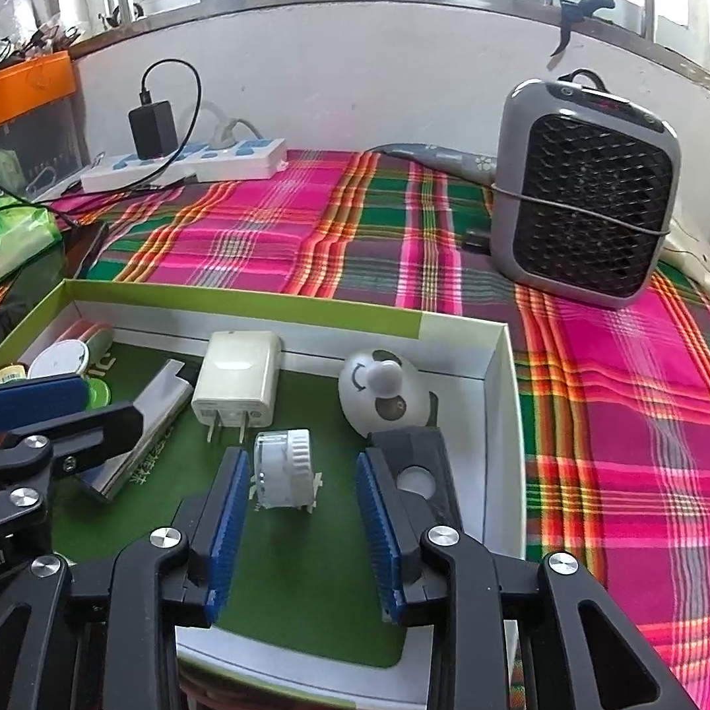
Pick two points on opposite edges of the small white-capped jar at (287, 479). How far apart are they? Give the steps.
Actual size ≈ 2.7 cm
Edge pixels: (287, 430), (287, 507)
Size in the image = 507 − 430 = 77 px
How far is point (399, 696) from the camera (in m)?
0.090
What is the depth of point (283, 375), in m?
0.188
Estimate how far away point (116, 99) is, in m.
0.483
